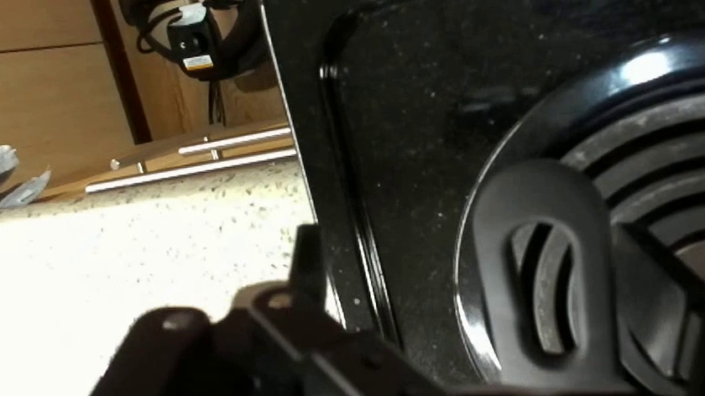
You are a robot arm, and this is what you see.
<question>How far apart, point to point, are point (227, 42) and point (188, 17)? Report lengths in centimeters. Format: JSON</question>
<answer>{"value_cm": 6.6}</answer>
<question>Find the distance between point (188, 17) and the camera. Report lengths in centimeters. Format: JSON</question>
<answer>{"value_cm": 91.1}</answer>
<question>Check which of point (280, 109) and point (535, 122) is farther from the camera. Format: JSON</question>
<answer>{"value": "point (280, 109)"}</answer>
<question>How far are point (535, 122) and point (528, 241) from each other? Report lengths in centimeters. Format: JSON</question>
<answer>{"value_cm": 4.2}</answer>
